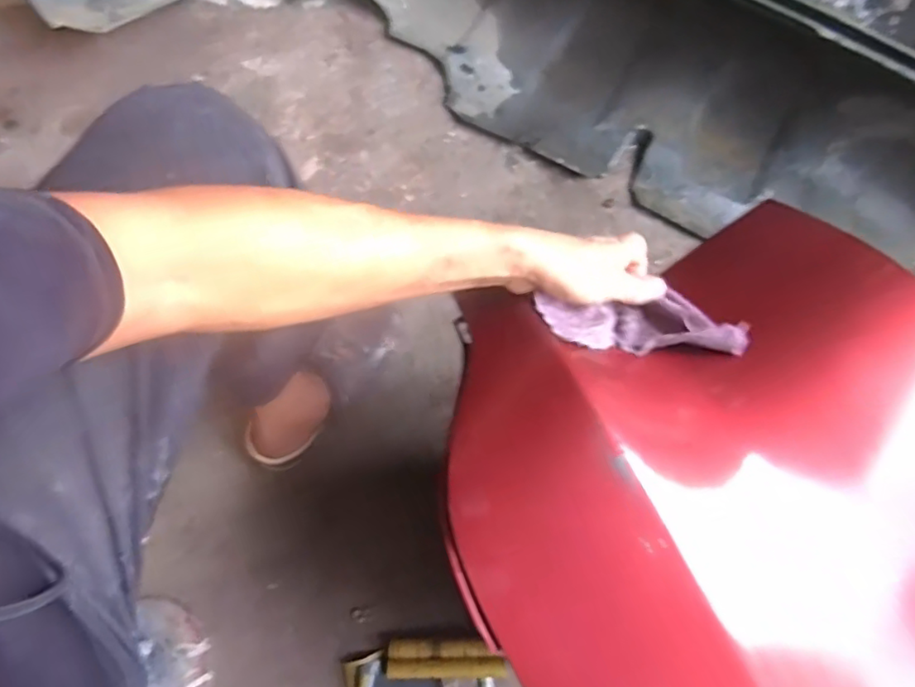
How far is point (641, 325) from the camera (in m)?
0.435
